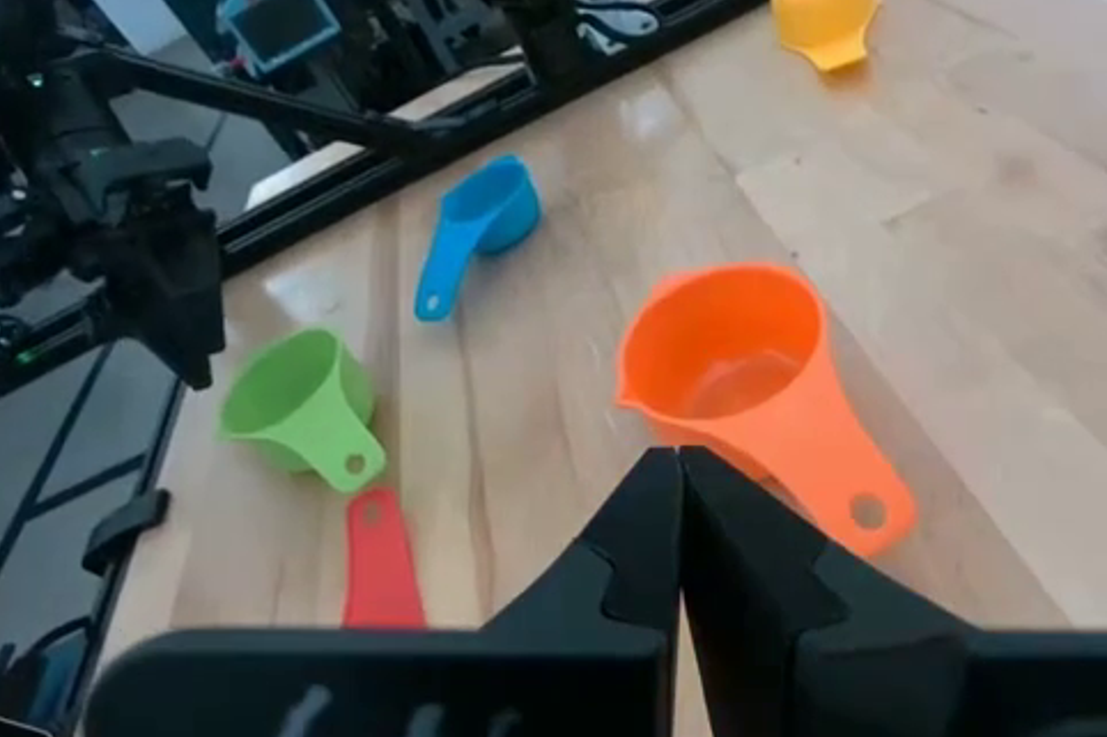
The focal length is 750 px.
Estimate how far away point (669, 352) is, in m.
0.322
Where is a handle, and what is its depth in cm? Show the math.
Position in the image: (455, 237)
Opposite edges: (421, 320), (465, 221)
Apparent size = sqrt((465 - 421)^2 + (320 - 221)^2) = 108 px
True size ≈ 7.0 cm
Depth = focal length * true size / apparent size = 750 * 7.0 / 108 = 48.6 cm
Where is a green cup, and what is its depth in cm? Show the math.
Position in the image: (324, 400)
Opposite edges: (284, 470), (348, 353)
Apparent size = sqrt((348 - 284)^2 + (470 - 353)^2) = 133 px
True size ≈ 7.2 cm
Depth = focal length * true size / apparent size = 750 * 7.2 / 133 = 40.6 cm
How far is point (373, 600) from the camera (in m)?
0.333
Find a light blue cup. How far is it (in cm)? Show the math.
Position in the image: (492, 205)
Opposite edges: (420, 280), (528, 173)
Apparent size = sqrt((528 - 420)^2 + (280 - 173)^2) = 152 px
True size ≈ 9.9 cm
Depth = focal length * true size / apparent size = 750 * 9.9 / 152 = 48.8 cm
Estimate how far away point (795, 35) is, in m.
0.513
